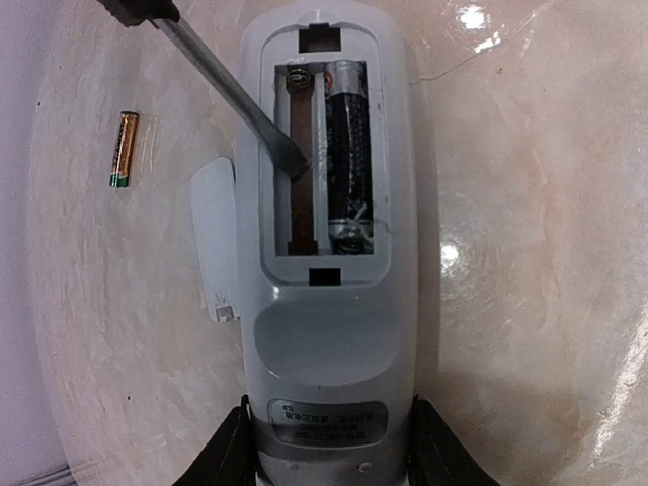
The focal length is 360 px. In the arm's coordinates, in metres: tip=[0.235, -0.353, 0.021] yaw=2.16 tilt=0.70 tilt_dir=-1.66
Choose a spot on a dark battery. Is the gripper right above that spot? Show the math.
Dark battery: pixel (347, 105)
Going straight down, the gripper lands at: (329, 420)
Gap right in the picture ≈ 0.013 m
Gap up in the picture ≈ 0.082 m
Picture right, in the arm's axes = (cos(yaw), sin(yaw)) = (cos(2.16), sin(2.16)) = (-0.556, 0.831)
Picture up, in the arm's axes = (-sin(yaw), cos(yaw)) = (-0.831, -0.556)
Move = gap right × picture right + gap up × picture up = 0.013 × (-0.556, 0.831) + 0.082 × (-0.831, -0.556) = (-0.075, -0.035) m
Goal = tip + move = (0.235, -0.353) + (-0.075, -0.035) = (0.160, -0.388) m
Distance to move = √((-0.075)² + (-0.035)²) = 0.083 m
Lined up (within 0.02 m)? 0.083 ≥ 0.02, so no
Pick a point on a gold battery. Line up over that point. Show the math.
Gold battery: pixel (125, 147)
Going straight down, the gripper lands at: (329, 420)
Gap right in the picture ≈ -0.135 m
Gap up in the picture ≈ 0.104 m
Picture right, in the arm's axes = (cos(yaw), sin(yaw)) = (cos(2.16), sin(2.16)) = (-0.556, 0.831)
Picture up, in the arm's axes = (-sin(yaw), cos(yaw)) = (-0.831, -0.556)
Move = gap right × picture right + gap up × picture up = -0.135 × (-0.556, 0.831) + 0.104 × (-0.831, -0.556) = (-0.011, -0.170) m
Goal = tip + move = (0.235, -0.353) + (-0.011, -0.170) = (0.224, -0.523) m
Distance to move = √((-0.011)² + (-0.170)²) = 0.170 m
Lined up to begin with (within 0.02 m)? 0.170 ≥ 0.02, so no
